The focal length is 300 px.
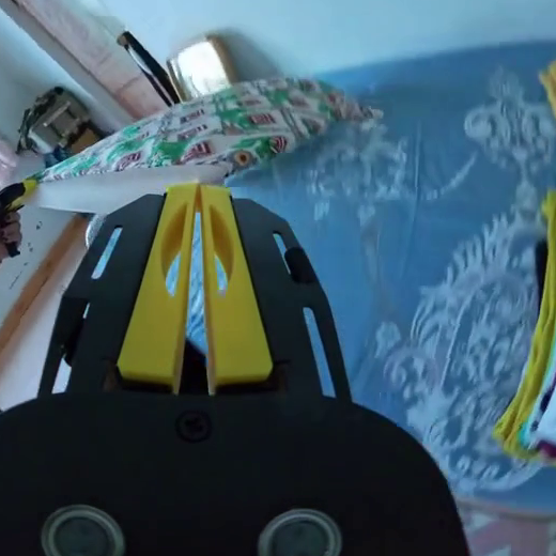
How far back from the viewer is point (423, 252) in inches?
22.34

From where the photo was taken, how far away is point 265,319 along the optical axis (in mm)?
77

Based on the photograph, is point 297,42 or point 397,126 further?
point 297,42

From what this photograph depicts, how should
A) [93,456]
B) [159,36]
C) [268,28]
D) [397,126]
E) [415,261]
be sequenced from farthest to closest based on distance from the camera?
[159,36]
[268,28]
[397,126]
[415,261]
[93,456]

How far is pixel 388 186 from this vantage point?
671 millimetres

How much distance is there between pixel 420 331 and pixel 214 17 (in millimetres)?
1292

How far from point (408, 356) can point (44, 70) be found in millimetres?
3260

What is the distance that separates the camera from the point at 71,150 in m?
2.169

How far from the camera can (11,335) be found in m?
2.819

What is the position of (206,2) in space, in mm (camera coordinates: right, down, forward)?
(-215, -1079, 835)

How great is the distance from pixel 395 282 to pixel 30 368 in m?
3.332

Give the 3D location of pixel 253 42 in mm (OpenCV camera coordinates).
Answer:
(-44, -947, 982)

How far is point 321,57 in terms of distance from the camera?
0.958 metres

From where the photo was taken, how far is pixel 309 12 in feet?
2.569

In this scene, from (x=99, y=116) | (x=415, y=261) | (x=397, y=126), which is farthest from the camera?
(x=99, y=116)

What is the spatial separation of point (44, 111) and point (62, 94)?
0.798 ft

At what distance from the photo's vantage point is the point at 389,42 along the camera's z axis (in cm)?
79.6

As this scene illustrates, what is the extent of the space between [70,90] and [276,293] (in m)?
3.061

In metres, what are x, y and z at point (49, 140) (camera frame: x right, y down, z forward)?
(-2.013, -1.157, 1.936)

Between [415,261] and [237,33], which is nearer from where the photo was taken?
[415,261]

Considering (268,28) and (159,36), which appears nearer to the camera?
(268,28)

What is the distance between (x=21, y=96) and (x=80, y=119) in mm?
1179

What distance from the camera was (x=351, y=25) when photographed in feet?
2.576
